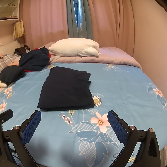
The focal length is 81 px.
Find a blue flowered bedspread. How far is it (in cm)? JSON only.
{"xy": [120, 87], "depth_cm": 39.4}
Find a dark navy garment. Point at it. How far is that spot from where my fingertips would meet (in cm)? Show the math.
Where the fingertips would meet: pixel (75, 110), depth ≈ 12.9 cm
Dark navy garment: pixel (67, 90), depth ≈ 39.3 cm
Forward = object depth − fingertip depth = 39.3 − 12.9 = 26.4 cm
Right of the fingertips ≈ -3.7 cm
Down from the fingertips ≈ -2.9 cm
Total distance = √(forward² + right² + down²) = √(26.4² + (-3.7)² + (-2.9)²) = 26.8 cm
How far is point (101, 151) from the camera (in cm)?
18.3
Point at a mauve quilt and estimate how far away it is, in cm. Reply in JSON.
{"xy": [113, 58], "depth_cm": 66.6}
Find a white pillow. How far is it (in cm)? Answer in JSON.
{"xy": [75, 47], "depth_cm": 68.8}
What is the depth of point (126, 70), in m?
0.552
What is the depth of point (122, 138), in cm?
6.3
